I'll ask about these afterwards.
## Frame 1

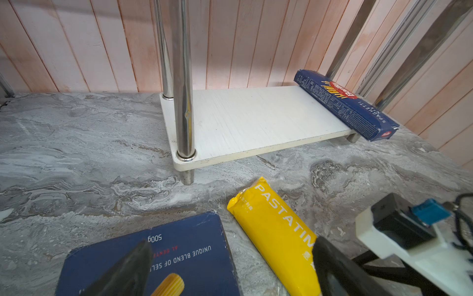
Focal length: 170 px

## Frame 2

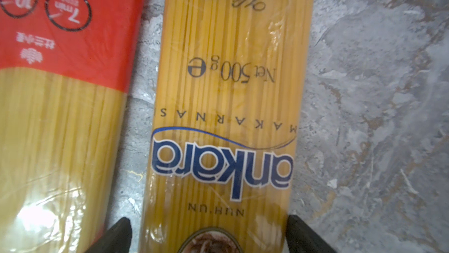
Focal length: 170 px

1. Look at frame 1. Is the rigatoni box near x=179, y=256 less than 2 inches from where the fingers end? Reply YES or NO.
NO
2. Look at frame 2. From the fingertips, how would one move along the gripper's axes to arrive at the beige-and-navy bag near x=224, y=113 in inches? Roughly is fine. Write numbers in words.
Right by zero inches, up by two inches and forward by one inch
